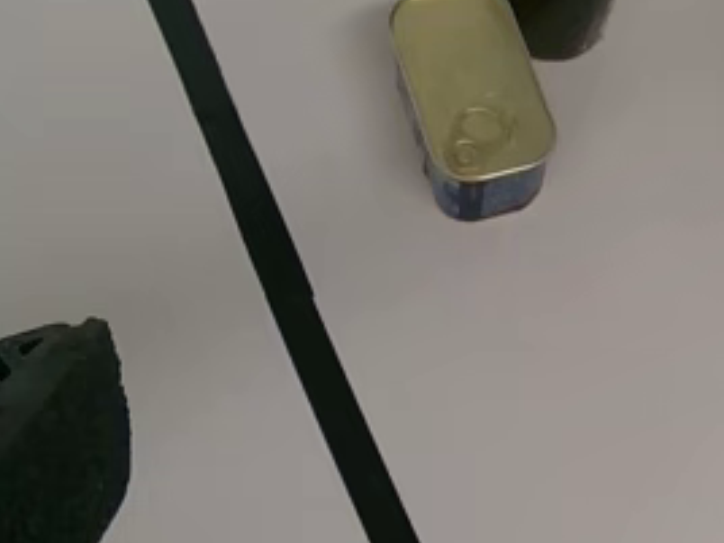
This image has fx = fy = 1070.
depth to the spot at x=382, y=98: 52 centimeters.
lens-to-spot at x=55, y=195 distance: 51 centimeters.
dist the spot at x=55, y=195 to the tin @ x=474, y=98: 19 centimeters.
the tin @ x=474, y=98 z distance from camera: 46 centimeters.
range to the spot at x=406, y=230: 49 centimeters.
range to the spot at x=220, y=382: 47 centimeters.
depth reading for the spot at x=663, y=457: 44 centimeters.
